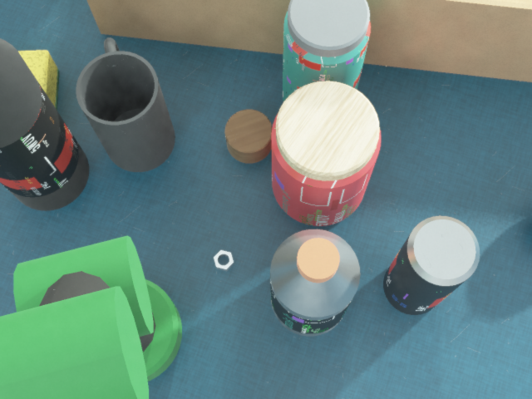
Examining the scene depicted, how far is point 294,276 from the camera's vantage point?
0.537 meters

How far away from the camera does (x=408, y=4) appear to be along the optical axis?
62.8 centimetres

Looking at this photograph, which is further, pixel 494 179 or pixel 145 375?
pixel 494 179

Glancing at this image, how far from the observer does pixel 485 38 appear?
0.661 meters

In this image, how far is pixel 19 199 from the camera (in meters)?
0.668

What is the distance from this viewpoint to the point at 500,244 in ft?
2.200

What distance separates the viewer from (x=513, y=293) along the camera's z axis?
0.656 meters

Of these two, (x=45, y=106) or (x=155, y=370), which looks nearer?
(x=45, y=106)

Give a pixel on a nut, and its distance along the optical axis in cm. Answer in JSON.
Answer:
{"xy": [220, 255], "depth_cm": 66.5}

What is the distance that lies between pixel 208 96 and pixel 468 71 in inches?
10.13

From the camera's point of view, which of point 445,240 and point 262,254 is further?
point 262,254

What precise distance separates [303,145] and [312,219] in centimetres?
11.1

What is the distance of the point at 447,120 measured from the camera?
0.711 metres

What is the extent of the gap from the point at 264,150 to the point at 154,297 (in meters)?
0.170

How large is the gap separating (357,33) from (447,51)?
6.11 inches

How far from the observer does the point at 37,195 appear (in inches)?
25.41

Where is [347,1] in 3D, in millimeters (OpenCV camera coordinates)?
(65, -158, 582)

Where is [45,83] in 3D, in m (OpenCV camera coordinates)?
(-0.207, -0.109, 0.685)

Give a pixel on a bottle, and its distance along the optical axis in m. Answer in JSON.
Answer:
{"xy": [312, 281], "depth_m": 0.523}
